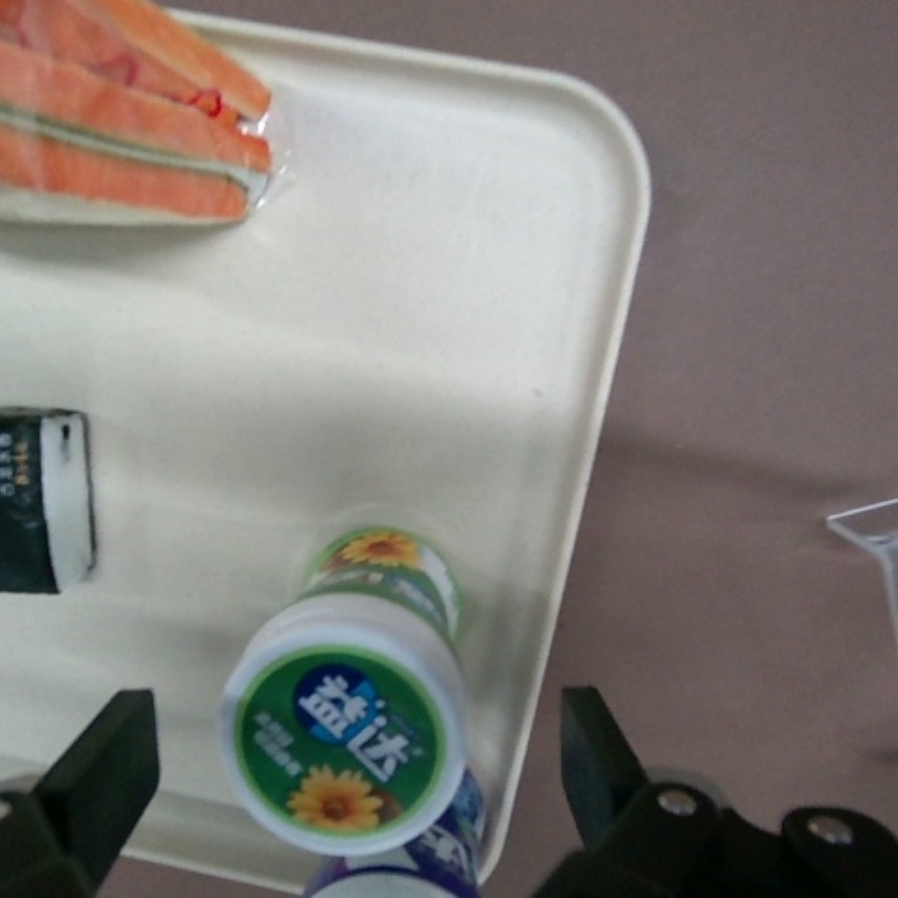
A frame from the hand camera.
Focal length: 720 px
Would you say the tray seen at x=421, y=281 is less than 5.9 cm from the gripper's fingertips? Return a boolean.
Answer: False
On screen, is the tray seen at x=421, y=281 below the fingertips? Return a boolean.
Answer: False
